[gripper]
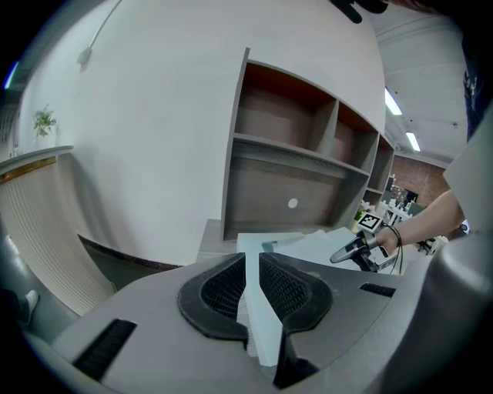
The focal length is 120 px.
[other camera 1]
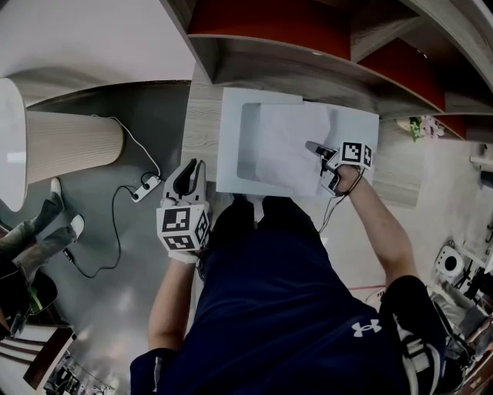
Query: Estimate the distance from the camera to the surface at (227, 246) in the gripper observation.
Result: Close to 37.4 centimetres.
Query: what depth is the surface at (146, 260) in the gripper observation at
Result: Its depth is about 55.4 centimetres.
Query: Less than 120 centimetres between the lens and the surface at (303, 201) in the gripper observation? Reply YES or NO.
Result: YES
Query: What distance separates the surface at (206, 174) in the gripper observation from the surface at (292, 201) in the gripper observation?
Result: It's about 38.6 centimetres.
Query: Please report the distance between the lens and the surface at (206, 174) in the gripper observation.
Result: It's roughly 42.5 centimetres from the lens.
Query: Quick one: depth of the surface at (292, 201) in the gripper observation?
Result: That's 51.8 centimetres.
